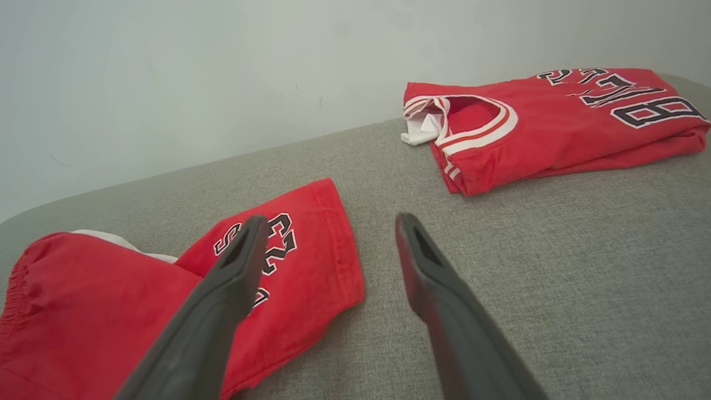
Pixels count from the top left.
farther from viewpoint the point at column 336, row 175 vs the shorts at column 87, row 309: point at column 336, row 175
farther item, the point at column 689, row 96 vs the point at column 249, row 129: point at column 249, row 129
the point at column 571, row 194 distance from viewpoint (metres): 0.22
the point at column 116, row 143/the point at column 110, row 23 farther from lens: point at column 116, row 143
